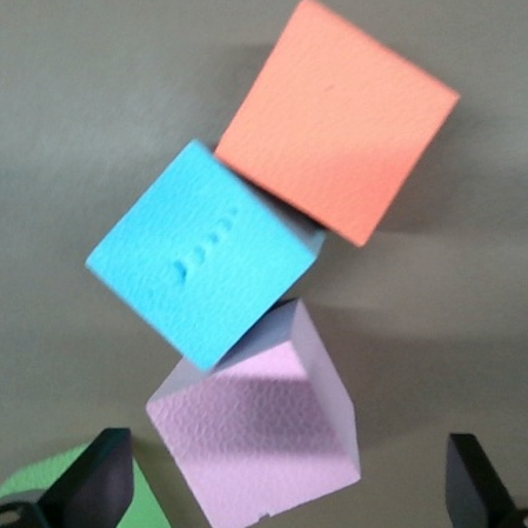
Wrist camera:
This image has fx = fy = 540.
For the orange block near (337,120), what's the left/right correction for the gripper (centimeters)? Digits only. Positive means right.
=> 1.5
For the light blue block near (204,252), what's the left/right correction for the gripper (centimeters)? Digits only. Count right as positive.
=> -3.1
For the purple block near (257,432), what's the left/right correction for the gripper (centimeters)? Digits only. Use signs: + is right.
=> -1.4
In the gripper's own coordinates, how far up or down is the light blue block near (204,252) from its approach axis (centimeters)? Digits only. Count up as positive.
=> 6.2
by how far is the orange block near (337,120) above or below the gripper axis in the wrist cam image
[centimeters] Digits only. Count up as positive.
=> 10.6
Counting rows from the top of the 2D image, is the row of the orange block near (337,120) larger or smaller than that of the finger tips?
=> smaller
